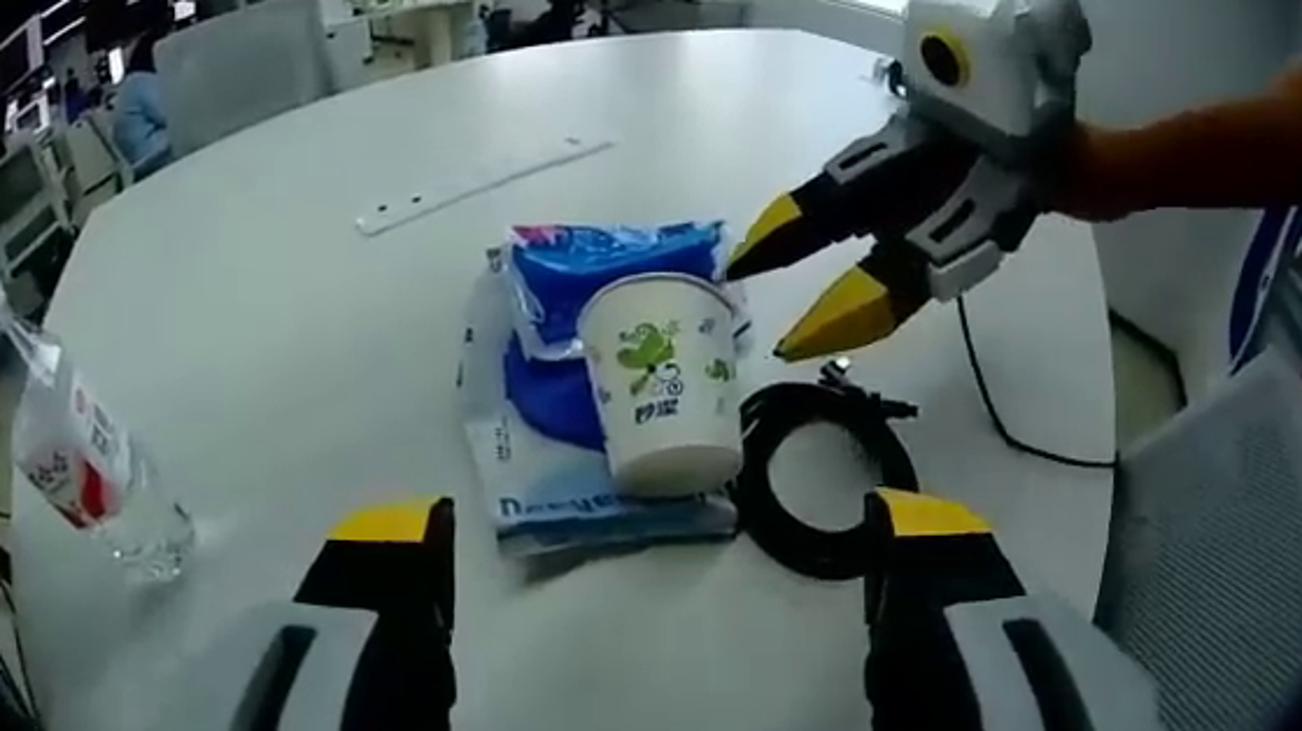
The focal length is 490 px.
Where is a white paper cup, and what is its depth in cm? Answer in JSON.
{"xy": [655, 331], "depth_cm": 19.9}
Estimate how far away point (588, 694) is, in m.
0.14
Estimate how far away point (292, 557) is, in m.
0.16
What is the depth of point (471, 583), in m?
0.17
